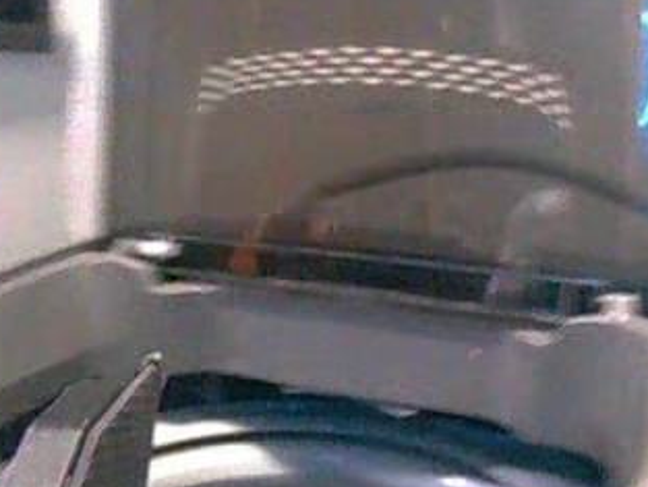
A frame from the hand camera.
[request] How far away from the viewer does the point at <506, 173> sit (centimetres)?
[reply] I'd estimate 52.3 centimetres.
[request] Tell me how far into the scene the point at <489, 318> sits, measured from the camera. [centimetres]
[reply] It's 50.2 centimetres away.
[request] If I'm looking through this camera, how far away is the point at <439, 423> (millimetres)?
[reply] Its depth is about 534 millimetres.
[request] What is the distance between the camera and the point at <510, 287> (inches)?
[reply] I'd say 20.3 inches.
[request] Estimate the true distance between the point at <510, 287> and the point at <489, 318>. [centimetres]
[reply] I get 2.8 centimetres.
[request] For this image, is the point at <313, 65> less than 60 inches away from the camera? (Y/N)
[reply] Y.
